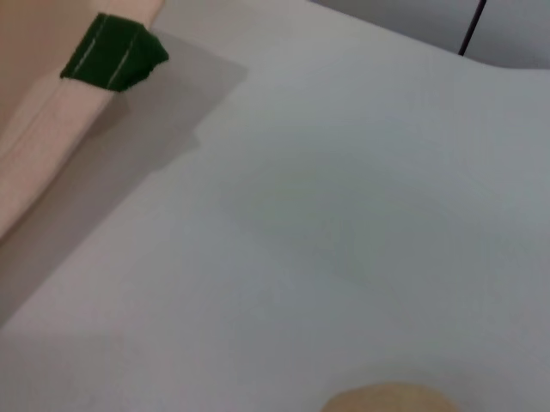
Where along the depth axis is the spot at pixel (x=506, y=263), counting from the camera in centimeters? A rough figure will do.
28 centimetres
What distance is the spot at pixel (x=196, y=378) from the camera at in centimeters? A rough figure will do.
23 centimetres
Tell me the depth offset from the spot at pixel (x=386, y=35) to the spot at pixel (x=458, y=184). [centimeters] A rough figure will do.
-8 centimetres
